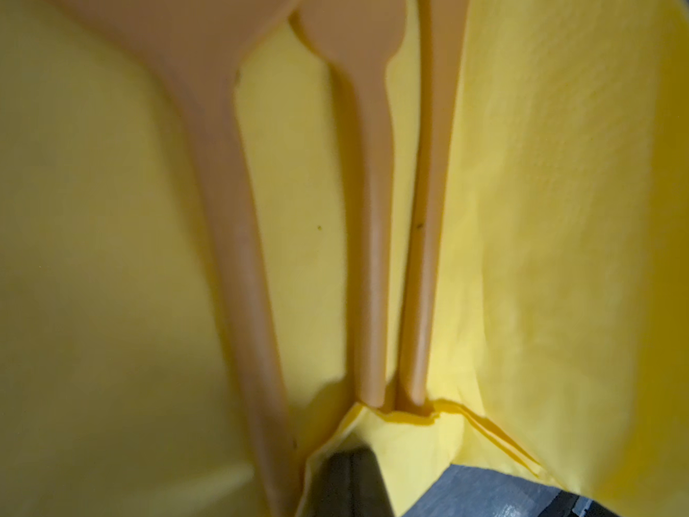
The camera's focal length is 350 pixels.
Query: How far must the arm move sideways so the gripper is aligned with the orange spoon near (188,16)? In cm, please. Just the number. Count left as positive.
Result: 2.0
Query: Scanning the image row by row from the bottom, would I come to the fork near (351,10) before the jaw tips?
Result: no
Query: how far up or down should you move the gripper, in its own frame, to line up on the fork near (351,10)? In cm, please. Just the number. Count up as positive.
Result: 9.8
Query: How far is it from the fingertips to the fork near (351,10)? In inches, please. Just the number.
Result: 3.9
